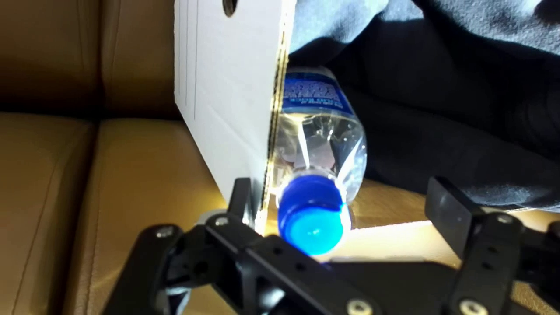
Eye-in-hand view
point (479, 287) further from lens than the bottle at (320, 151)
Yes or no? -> no
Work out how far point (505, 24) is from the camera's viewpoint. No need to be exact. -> 22 centimeters
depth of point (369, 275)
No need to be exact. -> 9 centimeters
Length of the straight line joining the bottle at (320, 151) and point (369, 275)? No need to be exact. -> 9 centimeters
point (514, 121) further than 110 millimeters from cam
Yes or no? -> yes
